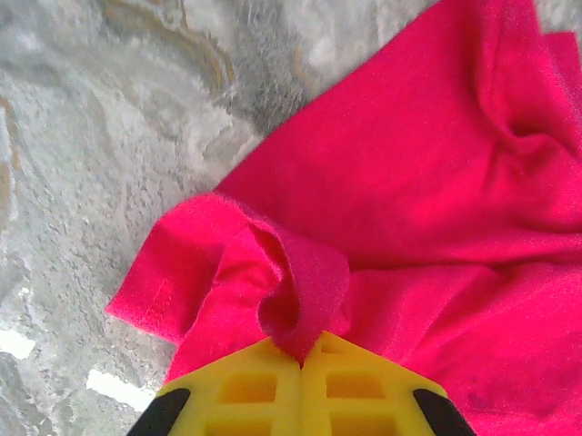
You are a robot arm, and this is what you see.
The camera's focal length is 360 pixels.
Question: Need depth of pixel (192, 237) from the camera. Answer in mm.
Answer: 145 millimeters

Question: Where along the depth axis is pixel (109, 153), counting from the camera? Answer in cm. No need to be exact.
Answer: 14 centimeters

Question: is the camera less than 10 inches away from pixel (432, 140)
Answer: yes

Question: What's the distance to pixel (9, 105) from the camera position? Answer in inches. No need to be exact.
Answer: 5 inches

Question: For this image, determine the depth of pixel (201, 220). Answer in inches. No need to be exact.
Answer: 6 inches

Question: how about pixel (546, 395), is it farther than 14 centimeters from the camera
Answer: yes

